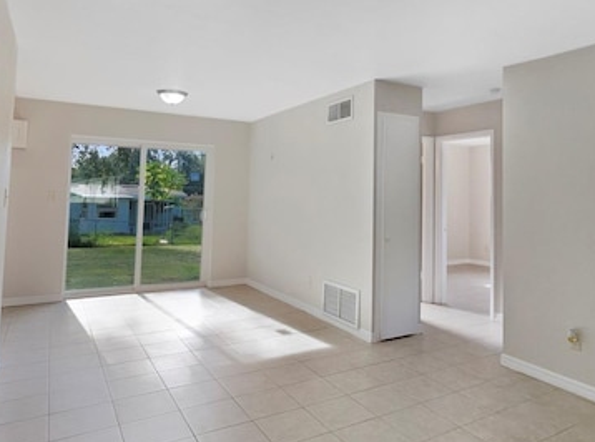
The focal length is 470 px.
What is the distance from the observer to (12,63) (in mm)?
3418

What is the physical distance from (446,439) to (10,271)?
528 cm

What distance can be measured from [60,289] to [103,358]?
7.98 ft

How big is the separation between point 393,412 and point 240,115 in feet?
15.4

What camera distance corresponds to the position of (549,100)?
3351 mm

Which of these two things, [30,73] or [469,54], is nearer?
[469,54]

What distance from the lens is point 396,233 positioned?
458cm

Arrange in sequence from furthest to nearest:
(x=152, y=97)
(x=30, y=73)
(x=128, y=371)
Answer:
(x=152, y=97)
(x=30, y=73)
(x=128, y=371)

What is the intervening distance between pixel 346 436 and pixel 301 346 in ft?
5.18

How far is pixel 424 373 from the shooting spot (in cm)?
375

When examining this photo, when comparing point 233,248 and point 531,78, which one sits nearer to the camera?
point 531,78

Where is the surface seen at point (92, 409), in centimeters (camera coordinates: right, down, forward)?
(-127, 116, 326)

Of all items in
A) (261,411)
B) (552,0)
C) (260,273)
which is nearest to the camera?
(552,0)

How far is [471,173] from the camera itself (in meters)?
9.44

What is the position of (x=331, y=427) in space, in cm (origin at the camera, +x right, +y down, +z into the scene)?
(22, 121, 294)

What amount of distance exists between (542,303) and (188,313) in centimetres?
372

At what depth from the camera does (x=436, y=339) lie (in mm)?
4597

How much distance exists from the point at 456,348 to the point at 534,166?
182cm

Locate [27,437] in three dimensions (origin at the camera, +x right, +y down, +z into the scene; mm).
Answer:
(-1483, 1182, 2929)

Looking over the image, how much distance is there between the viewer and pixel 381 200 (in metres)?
4.46

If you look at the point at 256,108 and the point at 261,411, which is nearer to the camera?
the point at 261,411

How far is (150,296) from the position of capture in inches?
252

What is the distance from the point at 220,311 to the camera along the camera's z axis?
222 inches
